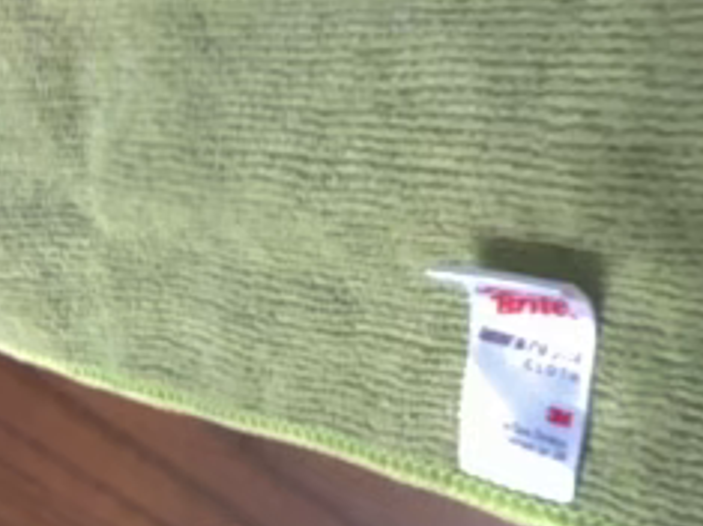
Tell me the distance from the viewpoint to the surface at (130, 458). [centimetres]
approx. 21.3 centimeters

I need the actual distance from the surface at (139, 240) to the surface at (279, 431), not the on-screen one. [centimetres]
approx. 4.6 centimeters

Which one is less deep in the scene, the surface at (166, 449) or the surface at (279, 431)?
the surface at (279, 431)

In terms of distance from the camera, does the surface at (435, 64) exceed the surface at (19, 258)?
nope

Depth estimate for the surface at (653, 43), please. [centimetres]
approx. 11.6 centimeters

Quick one: depth of the surface at (139, 240)? [centimetres]
approx. 19.4 centimeters

